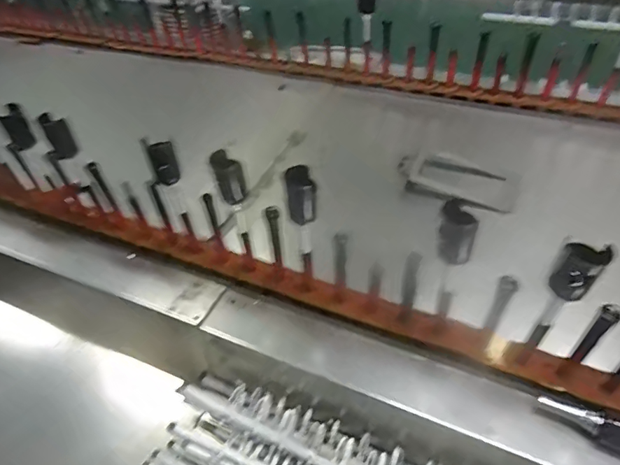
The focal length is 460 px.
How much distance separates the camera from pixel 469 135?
1.070 m

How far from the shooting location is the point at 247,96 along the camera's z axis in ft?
3.879

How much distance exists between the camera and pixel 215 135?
1.187 metres

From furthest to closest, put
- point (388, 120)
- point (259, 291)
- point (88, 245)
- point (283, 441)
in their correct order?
1. point (388, 120)
2. point (88, 245)
3. point (259, 291)
4. point (283, 441)

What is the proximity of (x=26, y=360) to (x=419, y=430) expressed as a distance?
2.863 feet

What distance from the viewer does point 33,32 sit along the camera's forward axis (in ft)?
5.264

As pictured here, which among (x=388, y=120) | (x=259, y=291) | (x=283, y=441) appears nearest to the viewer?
(x=283, y=441)

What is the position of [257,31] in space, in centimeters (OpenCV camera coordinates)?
(-14.4, -55.3, 125.5)

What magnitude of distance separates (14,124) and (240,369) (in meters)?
0.562

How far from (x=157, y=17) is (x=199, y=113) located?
1.699 feet

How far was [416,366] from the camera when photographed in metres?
0.739

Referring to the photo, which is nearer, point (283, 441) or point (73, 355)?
point (283, 441)

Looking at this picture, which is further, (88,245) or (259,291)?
(88,245)

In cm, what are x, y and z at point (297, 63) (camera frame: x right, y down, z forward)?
(-3.4, -44.9, 120.8)

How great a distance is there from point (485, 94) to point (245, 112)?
58.1 cm

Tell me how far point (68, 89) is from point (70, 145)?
2.334ft

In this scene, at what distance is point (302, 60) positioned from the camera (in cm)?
120.7

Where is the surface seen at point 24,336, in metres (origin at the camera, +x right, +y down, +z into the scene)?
(-0.638, 0.233, 1.026)

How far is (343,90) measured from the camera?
1093 millimetres

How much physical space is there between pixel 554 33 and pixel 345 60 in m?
0.480

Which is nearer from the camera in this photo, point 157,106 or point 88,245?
point 88,245

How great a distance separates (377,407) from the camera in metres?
0.679

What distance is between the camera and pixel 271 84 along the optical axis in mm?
1166
